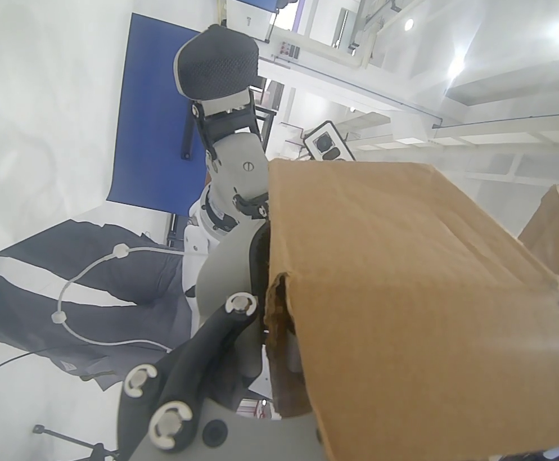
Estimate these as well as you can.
Would you say the point at 111,174 lies more than 230 mm from where the camera is? True or false?
True.
Quick check: how far is the point at 111,174 from the point at 203,386 in mm? Number only.
581
Does the point at 492,304 or the point at 289,123 sit farther from the camera?
point at 289,123
Depth reading at the point at 265,1 in mm? Number only.
4443
What's the distance from my viewpoint to the point at 128,49 in mm? Number only.
527
The point at 203,386 — depth in mm? Number only.
66
